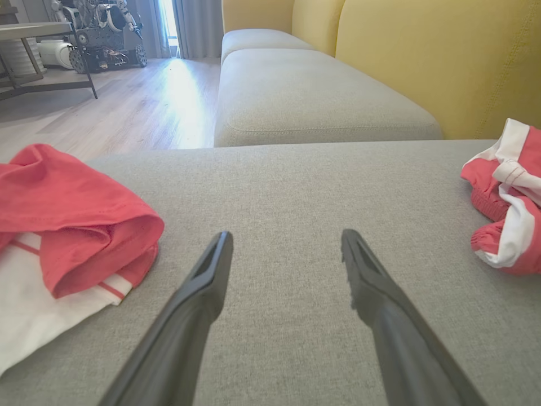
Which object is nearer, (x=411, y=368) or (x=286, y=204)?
(x=411, y=368)

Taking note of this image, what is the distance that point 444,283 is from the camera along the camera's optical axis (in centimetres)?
21.2

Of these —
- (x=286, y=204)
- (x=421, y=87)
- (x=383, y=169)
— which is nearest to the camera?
(x=286, y=204)

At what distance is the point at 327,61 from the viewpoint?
118.9 centimetres

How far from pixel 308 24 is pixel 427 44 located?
1460 mm

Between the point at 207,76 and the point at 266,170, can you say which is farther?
the point at 207,76

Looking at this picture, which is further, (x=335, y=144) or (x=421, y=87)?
(x=421, y=87)

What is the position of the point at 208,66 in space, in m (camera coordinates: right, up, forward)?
(-0.655, 1.460, 3.019)

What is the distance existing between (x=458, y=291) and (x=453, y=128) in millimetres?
631

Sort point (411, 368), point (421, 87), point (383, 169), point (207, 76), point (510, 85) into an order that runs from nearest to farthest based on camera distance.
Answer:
1. point (411, 368)
2. point (383, 169)
3. point (510, 85)
4. point (421, 87)
5. point (207, 76)

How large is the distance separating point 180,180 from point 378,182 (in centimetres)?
24.8

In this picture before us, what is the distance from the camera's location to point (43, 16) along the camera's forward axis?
294.2 centimetres

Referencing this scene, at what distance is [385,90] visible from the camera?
2.681ft

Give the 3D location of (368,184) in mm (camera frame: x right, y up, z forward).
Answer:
(119, 23, 328)

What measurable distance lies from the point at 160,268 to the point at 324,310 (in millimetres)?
140

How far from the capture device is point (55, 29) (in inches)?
65.97

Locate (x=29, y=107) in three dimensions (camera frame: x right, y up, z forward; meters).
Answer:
(-1.580, 0.623, 1.841)

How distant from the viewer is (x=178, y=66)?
2990mm

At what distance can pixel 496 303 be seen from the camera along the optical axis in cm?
19.8

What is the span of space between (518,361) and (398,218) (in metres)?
0.147

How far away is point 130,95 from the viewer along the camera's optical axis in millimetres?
2075

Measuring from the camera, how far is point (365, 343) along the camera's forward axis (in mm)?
180

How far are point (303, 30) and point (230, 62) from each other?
1232mm
